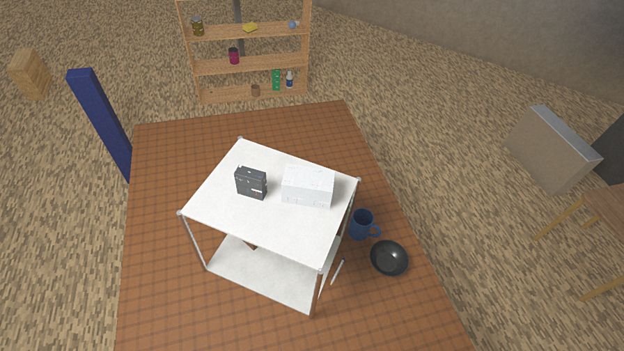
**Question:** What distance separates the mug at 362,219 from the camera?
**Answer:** It's roughly 43.6 inches from the lens.

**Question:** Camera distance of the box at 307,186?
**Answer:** Around 28.8 inches.

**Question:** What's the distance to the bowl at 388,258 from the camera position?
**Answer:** Around 41.5 inches.

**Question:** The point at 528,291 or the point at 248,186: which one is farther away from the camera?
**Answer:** The point at 528,291.

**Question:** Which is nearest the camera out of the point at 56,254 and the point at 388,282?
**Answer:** That would be the point at 388,282.

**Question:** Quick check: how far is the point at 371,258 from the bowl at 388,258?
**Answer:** Just about 2.5 inches.

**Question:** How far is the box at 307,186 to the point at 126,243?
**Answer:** Roughly 26.6 inches.

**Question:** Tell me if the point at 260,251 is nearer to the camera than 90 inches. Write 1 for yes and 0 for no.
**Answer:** 1

